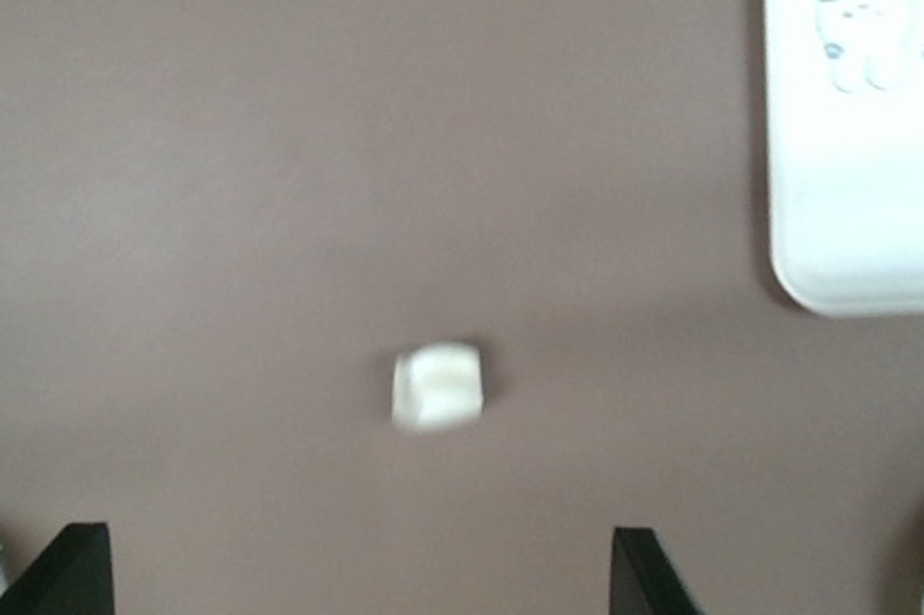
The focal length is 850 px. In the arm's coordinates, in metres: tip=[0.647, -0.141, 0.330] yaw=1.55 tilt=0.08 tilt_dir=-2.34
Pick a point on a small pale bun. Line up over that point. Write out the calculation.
Small pale bun: pixel (439, 386)
Spot straight below the gripper: (430, 343)
Error right in the image ~ 0.004 m
Error up in the image ~ -0.022 m
Image right, in the arm's axes = (cos(yaw), sin(yaw)) = (cos(1.55), sin(1.55)) = (0.021, 1.000)
Image up, in the arm's axes = (-sin(yaw), cos(yaw)) = (-1.000, 0.021)
Move = error right * image right + error up * image up = 0.004 * (0.021, 1.000) + (-0.022) * (-1.000, 0.021) = (0.022, 0.004) m
Goal = tip + move = (0.647, -0.141) + (0.022, 0.004) = (0.669, -0.137) m
Distance to move = sqrt(0.022**2 + 0.004**2) = 0.022 m
Lined up to begin with (within 0.02 m)? 0.022 >= 0.02, so no
